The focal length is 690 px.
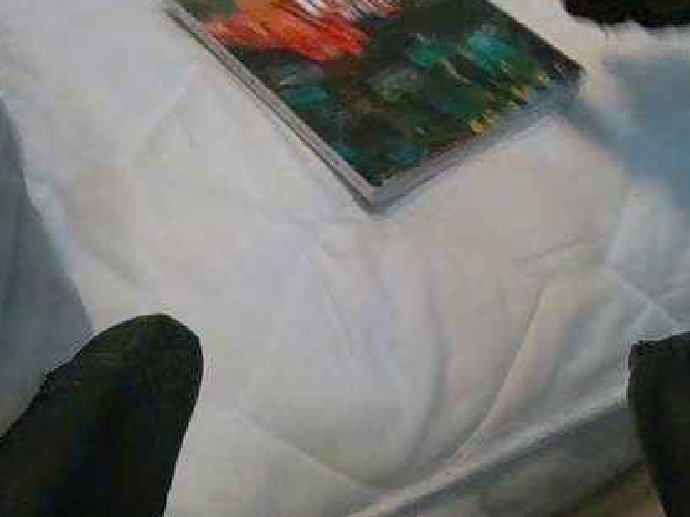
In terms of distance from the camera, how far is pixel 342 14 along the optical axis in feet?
1.332

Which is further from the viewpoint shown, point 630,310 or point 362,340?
point 630,310

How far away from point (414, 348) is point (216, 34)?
8.39 inches

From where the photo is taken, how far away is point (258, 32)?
395 millimetres

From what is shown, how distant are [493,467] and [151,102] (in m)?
0.263

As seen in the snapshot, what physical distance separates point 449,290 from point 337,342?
6.1cm

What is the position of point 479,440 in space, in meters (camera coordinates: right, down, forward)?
(0.065, 0.088, 0.325)

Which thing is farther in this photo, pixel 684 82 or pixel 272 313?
pixel 684 82

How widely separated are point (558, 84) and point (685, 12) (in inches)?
3.02

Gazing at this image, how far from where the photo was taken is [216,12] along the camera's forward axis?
405mm

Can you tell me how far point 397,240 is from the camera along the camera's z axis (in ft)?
1.080

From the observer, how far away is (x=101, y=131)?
359 mm

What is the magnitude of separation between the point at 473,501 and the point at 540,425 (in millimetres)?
57

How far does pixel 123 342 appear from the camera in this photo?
8.8cm

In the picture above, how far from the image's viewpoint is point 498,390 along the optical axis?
32.5cm

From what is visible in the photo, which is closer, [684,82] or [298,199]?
[298,199]

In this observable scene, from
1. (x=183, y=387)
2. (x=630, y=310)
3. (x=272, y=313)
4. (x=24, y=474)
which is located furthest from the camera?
(x=630, y=310)

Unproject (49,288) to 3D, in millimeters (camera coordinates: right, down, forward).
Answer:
(-104, 11, 243)

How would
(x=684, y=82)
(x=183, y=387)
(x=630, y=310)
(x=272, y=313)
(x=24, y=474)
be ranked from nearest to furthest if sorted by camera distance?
(x=24, y=474), (x=183, y=387), (x=272, y=313), (x=630, y=310), (x=684, y=82)

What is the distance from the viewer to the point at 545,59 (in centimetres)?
38.4

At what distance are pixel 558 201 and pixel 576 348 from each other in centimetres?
7.6

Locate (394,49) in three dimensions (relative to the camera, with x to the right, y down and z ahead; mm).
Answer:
(28, -116, 390)

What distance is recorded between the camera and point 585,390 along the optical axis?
1.145 ft
